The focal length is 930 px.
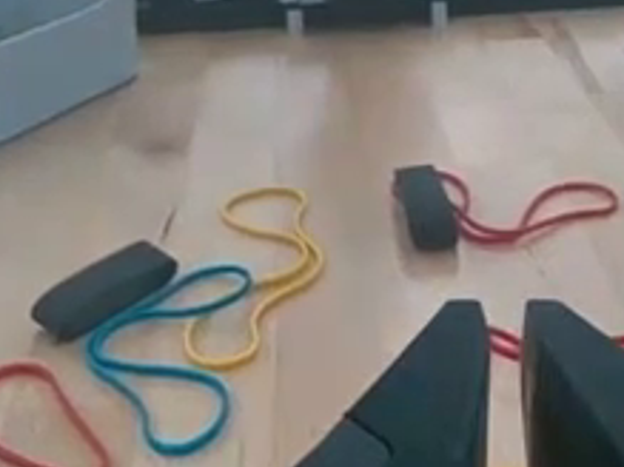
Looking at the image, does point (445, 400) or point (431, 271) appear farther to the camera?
point (431, 271)

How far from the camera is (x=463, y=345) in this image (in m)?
0.09

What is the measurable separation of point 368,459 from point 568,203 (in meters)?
0.39

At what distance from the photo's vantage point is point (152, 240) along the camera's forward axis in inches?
17.36

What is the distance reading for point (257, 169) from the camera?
495 millimetres

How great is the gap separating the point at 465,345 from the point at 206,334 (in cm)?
29.2

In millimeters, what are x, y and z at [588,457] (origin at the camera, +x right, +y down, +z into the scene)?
(24, 19, 78)

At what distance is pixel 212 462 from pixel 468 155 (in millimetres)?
243

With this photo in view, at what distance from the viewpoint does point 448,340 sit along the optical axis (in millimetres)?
90

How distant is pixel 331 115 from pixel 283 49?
124mm

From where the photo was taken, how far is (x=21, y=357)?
371 mm

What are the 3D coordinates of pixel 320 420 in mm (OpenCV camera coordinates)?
(4, 64, 325)

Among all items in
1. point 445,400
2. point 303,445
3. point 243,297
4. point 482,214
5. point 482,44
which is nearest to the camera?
point 445,400

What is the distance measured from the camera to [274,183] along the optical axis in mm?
481

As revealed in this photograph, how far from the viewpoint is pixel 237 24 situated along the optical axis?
699mm

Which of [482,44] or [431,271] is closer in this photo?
[431,271]

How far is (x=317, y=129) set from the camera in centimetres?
53.4

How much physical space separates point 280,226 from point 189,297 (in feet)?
0.22

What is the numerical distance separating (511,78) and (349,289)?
10.01 inches

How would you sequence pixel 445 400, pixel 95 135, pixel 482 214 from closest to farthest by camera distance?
pixel 445 400 → pixel 482 214 → pixel 95 135

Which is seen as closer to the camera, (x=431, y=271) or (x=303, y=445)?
(x=303, y=445)

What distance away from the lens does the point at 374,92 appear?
0.57m

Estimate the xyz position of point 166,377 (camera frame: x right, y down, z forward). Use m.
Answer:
(-0.052, 0.053, 0.353)
